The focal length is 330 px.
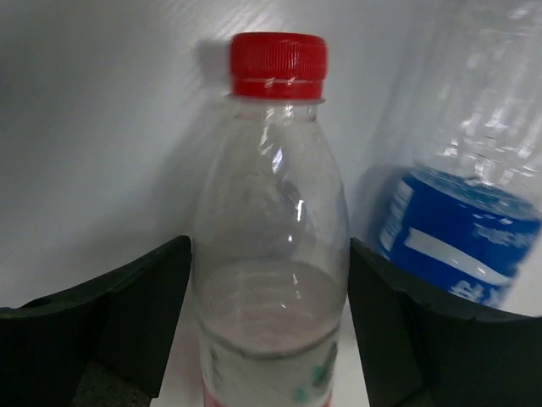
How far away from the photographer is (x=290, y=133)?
0.446 ft

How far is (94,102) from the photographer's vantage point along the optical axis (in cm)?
12.2

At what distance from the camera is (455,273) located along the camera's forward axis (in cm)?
13.3

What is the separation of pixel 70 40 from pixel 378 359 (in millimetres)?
144

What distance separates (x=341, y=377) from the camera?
235 mm

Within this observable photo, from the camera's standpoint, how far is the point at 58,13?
4.28 inches

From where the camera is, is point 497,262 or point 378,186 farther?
point 378,186

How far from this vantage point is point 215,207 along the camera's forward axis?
0.448ft

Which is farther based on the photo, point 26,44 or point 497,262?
point 497,262

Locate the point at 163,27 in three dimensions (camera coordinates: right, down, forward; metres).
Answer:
(-0.042, -0.063, 0.120)

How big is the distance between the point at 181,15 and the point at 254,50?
4.5cm

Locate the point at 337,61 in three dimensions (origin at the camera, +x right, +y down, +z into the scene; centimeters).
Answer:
(2.6, -6.1, 14.6)

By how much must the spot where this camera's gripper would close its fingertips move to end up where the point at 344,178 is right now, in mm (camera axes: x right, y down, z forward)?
(39, -31, 20)

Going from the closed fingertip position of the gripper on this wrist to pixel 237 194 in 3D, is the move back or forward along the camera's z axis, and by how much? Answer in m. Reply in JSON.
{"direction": "back", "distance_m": 0.018}

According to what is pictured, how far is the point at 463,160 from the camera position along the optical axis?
193 millimetres

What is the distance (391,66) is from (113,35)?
11.8cm

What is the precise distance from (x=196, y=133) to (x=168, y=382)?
141 millimetres

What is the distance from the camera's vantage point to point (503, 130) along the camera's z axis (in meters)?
0.194

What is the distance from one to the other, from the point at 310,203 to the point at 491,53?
130 mm

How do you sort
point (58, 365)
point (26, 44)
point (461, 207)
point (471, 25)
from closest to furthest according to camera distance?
point (58, 365), point (26, 44), point (461, 207), point (471, 25)

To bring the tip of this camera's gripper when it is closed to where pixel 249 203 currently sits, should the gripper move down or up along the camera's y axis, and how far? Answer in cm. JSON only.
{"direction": "up", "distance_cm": 1.8}

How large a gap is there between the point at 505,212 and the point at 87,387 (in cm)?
15.5

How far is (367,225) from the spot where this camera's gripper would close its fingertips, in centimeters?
6.8

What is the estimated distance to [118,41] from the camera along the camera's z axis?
11.7cm

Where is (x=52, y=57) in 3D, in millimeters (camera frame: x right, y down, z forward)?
(-77, -49, 113)

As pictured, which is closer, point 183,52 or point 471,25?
point 183,52

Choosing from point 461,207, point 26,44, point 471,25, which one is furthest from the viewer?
point 471,25
